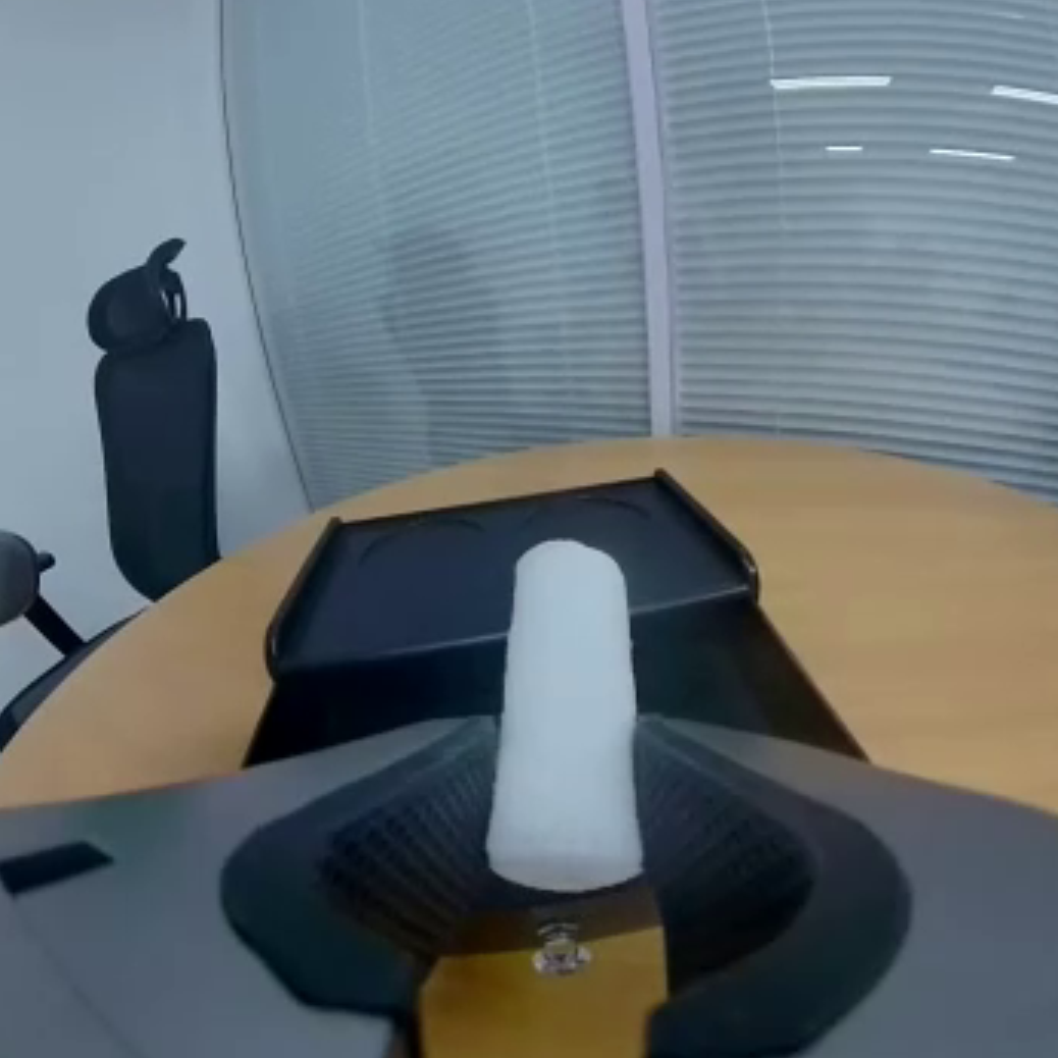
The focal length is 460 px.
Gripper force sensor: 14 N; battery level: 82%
### the cylinder at (564, 713), width
(Unit: cm) Digits only.
3.3

### Find the real distance, not the image one, between the box at (496, 588) and the cylinder at (564, 713). (Unit: cm) Digits only.
12.7

### Which is at less depth: the box at (496, 588) or the cylinder at (564, 713)?
cylinder

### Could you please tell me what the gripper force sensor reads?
14 N

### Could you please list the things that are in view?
White cylindrical object, gripper, black tray-like object, wooden table, chair, blinds

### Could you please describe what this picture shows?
A gripper holds a white, roughly cylindrical object above a wooden table with a black tray-like object on it, in a room with a dark chair and glass panels with blinds.

